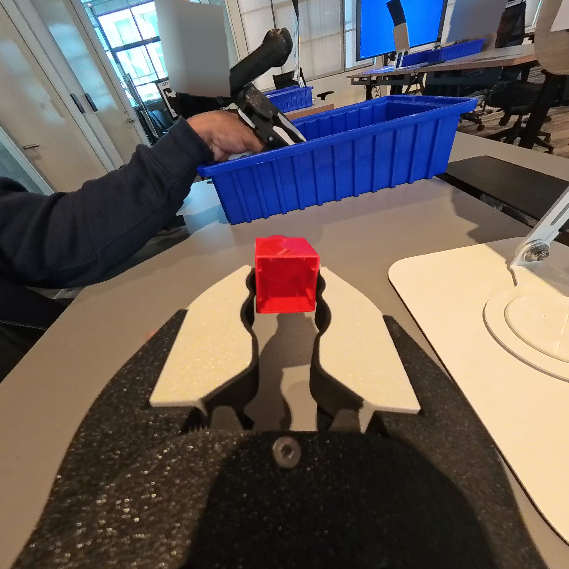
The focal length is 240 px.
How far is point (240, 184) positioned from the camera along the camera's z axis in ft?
1.241

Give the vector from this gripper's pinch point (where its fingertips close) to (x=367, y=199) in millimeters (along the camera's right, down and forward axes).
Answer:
(138, -136, 258)

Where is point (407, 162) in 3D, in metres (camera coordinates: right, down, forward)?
(0.204, -0.203, 0.397)

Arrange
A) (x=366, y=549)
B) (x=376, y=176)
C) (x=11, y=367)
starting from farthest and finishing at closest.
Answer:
(x=376, y=176) → (x=11, y=367) → (x=366, y=549)

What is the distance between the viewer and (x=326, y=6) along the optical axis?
4915 millimetres

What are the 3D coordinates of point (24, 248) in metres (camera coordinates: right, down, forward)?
(-0.334, -0.047, 0.307)

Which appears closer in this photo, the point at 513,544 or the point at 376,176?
the point at 513,544

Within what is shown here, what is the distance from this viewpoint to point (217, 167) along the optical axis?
1.138ft

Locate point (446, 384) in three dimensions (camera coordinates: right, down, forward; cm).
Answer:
(4.7, 2.9, 6.9)

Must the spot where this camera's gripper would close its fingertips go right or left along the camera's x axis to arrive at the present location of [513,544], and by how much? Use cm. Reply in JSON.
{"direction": "right", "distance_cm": 4.0}

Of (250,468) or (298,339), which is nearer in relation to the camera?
(250,468)

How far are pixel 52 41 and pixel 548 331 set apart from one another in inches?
151.21

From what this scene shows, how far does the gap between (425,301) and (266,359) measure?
0.151 meters

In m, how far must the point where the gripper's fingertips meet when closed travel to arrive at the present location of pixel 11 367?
0.374

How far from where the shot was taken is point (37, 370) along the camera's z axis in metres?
0.245

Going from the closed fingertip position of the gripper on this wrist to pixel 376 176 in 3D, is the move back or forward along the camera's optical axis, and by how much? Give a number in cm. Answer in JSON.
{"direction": "forward", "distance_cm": 25.6}

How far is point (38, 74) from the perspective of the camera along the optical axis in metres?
2.078

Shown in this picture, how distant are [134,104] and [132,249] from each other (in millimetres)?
5030

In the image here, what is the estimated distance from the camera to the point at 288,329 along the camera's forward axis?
0.224 metres

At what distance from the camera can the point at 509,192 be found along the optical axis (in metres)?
0.329

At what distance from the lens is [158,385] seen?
0.216 feet

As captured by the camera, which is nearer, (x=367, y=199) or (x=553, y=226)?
(x=553, y=226)

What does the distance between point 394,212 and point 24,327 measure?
20.80 inches

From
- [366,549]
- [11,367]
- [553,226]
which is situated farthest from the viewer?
[11,367]

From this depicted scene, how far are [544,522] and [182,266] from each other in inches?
15.08

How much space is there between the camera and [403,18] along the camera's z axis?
8.123 feet

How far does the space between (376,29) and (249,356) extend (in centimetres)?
623.1
